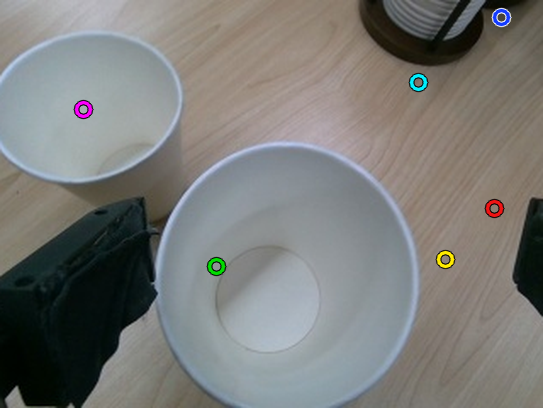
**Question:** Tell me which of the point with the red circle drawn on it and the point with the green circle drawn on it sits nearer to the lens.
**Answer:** The point with the green circle drawn on it

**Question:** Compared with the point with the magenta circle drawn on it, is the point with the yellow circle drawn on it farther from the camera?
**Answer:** Yes

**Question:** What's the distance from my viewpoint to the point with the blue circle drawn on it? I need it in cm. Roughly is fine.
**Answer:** About 32 cm

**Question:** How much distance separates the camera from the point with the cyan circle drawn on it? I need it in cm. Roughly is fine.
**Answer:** About 29 cm

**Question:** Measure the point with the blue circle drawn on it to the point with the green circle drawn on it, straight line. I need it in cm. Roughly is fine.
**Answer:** About 34 cm

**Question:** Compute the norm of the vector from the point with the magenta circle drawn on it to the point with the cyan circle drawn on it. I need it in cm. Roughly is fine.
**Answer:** About 24 cm

